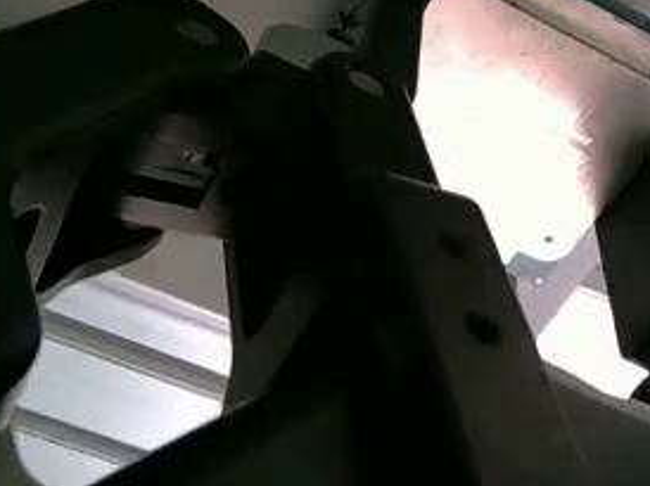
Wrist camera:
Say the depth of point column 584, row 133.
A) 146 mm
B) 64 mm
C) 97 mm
A

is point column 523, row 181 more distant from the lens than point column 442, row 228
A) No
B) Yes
B

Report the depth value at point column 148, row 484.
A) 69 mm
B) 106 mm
A

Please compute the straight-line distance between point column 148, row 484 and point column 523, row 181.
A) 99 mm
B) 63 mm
A

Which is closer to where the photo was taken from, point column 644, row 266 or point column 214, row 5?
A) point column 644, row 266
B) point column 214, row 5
A

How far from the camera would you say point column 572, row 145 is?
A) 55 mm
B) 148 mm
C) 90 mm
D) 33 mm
B

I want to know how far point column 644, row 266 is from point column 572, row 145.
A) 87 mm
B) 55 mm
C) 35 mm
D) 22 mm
D

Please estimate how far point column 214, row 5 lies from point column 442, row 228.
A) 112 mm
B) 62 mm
A

